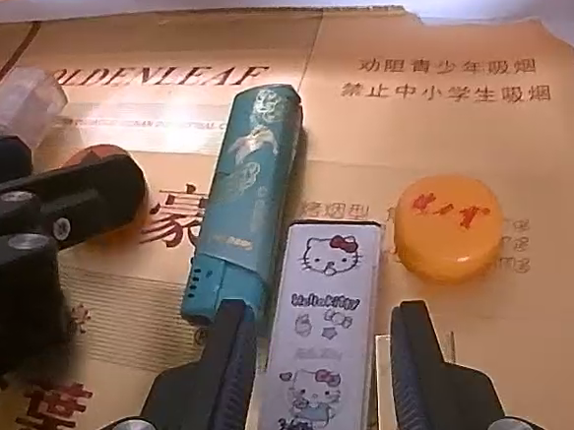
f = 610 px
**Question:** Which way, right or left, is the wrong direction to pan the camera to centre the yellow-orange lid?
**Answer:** left

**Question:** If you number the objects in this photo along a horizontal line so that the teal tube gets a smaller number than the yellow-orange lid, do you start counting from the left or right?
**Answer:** left

